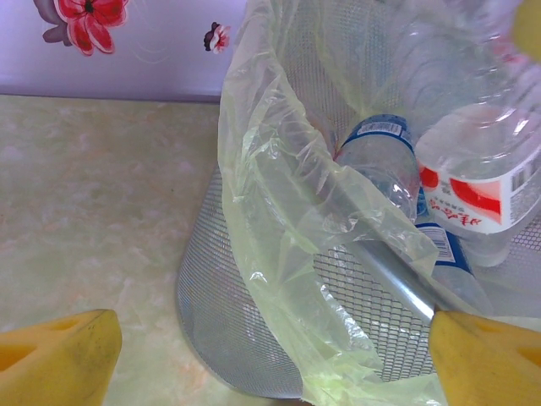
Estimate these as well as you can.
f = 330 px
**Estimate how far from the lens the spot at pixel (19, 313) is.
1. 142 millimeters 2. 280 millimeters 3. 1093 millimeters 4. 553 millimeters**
2

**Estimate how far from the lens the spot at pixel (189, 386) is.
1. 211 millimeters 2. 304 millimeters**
2

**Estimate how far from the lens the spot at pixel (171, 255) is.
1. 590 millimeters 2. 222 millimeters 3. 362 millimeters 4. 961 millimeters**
3

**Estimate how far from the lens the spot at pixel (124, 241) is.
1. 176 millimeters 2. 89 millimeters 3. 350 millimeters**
3

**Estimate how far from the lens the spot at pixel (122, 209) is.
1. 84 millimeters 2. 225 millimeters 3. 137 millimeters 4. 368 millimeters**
4

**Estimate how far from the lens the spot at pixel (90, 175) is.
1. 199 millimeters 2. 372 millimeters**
2

